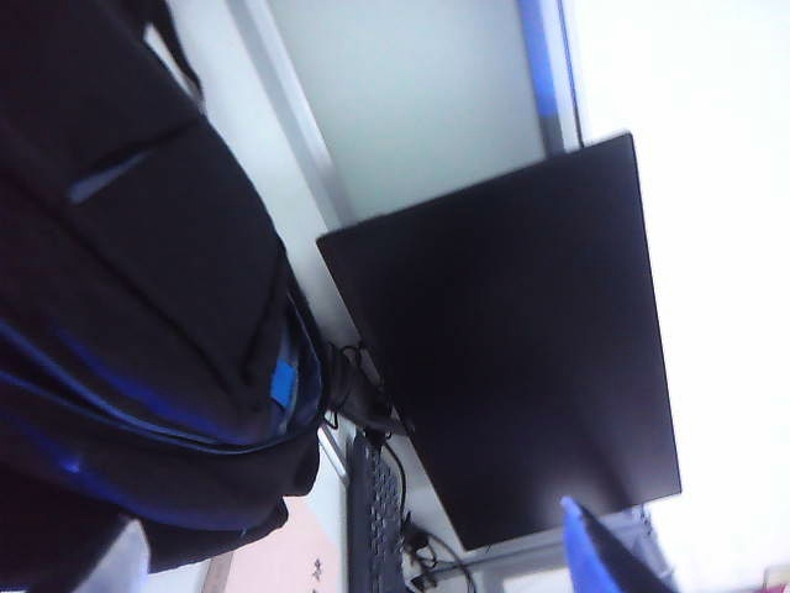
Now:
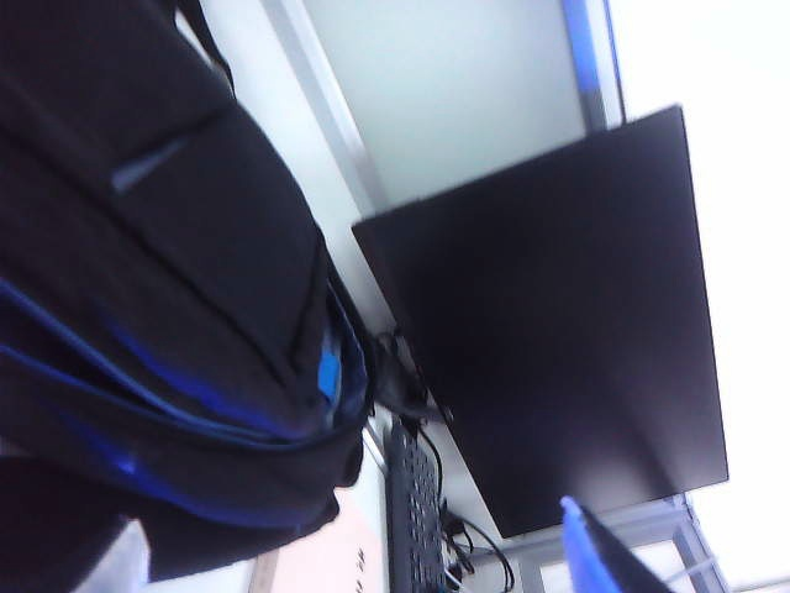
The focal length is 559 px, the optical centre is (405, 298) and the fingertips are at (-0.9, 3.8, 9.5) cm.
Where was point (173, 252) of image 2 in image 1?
[124, 261]
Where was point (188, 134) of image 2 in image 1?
[151, 146]
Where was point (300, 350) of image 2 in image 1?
[254, 359]
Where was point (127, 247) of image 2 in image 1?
[78, 256]
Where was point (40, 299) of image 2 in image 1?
out of view
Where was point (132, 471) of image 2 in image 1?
[77, 471]
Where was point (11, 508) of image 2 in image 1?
out of view
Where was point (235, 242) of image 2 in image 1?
[191, 252]
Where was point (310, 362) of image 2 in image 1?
[263, 371]
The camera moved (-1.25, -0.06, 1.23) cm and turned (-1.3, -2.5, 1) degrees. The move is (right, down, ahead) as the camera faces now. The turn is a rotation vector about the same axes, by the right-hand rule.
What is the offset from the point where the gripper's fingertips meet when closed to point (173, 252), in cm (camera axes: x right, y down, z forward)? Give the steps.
Match in image 1: (124, 261)
Lens distortion: small
Corrected for the turn = (124, 261) rotated by (1.3, 2.5, -1) degrees = (153, 254)
Disparity in x = 153 − 173 = -20 px
Pixels from centre = 153 − 405 = -252 px
Depth = (focal length × move right − pixels from centre × move ahead) ÷ disparity = (559 × (-1.25) − (-252) × 1.23) ÷ (-20) = (-698.75 − (-309.96)) ÷ (-20) = -388.79 ÷ (-20) = 19.4 cm
Right of the camera = (x − centre x) × depth ÷ focal length = (173 − 405) × 19.4 ÷ 559 = -8.1 cm
Down from the camera = (y − centre y) × depth ÷ focal length = (252 − 298) × 19.4 ÷ 559 = -1.6 cm
Offset = (right, down, depth) − fingertips = (-8.1, -1.6, 19.4) − (-0.9, 3.8, 9.5) = (-7.2, -5.4, 9.9) cm
If I closed now, would that point be between the fingertips? no
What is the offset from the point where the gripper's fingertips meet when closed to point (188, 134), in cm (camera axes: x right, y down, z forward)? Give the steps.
Match in image 1: (151, 146)
Lens distortion: small, but the parallax is too slight for a reliable depth
Depth ≈ 30.3 cm
Right of the camera = (x − centre x) × depth ÷ focal length = (188 − 405) × 30.3 ÷ 559 = -11.8 cm
Down from the camera = (y − centre y) × depth ÷ focal length = (134 − 298) × 30.3 ÷ 559 = -8.9 cm
Offset = (right, down, depth) − fingertips = (-11.8, -8.9, 30.3) − (-0.9, 3.8, 9.5) = (-10.9, -12.7, 20.8) cm
If I closed now, would that point be between the fingertips? no
